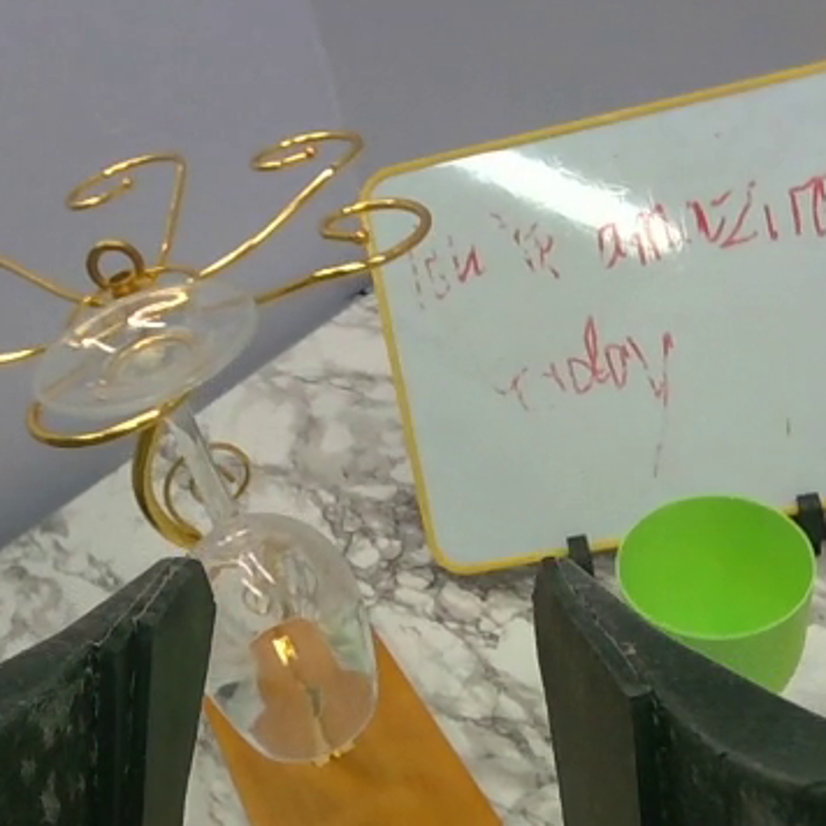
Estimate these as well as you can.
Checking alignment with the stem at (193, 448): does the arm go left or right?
Left, no doubt.
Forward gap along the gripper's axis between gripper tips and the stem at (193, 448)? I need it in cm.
11.3 cm ahead.
